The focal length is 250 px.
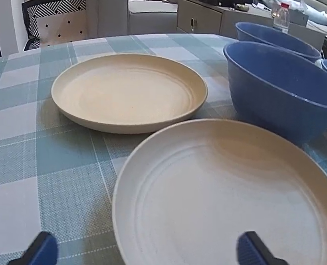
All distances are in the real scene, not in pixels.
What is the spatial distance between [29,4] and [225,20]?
1594mm

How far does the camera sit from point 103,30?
1305mm

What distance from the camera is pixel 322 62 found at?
0.311 metres

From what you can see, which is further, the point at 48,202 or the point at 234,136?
the point at 234,136

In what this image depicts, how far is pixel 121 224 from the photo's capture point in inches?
5.84

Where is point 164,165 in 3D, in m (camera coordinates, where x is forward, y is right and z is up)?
(0.206, 0.000, -0.028)

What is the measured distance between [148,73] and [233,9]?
27.83 inches

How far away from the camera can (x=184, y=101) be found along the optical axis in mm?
316

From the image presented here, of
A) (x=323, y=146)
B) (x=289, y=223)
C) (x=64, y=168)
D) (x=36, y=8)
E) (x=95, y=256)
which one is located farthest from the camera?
(x=36, y=8)

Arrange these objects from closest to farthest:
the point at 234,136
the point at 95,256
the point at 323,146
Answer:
the point at 95,256 → the point at 234,136 → the point at 323,146

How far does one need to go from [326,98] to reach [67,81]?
35.1cm

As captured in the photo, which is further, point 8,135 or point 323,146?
point 323,146

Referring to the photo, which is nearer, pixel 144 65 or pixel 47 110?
pixel 47 110

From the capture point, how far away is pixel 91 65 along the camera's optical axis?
13.87 inches

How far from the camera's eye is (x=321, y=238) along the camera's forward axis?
162 millimetres

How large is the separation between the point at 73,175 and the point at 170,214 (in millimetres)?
96

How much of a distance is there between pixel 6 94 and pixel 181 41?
0.391 metres

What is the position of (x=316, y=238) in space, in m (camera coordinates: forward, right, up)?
(0.164, 0.132, -0.084)

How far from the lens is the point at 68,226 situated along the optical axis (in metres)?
0.168

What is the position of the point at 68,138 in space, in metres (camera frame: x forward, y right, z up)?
(0.248, -0.101, -0.005)

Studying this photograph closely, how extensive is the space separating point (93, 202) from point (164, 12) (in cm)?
139.2

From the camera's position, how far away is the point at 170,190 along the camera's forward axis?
7.57 inches

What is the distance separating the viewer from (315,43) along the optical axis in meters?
1.065
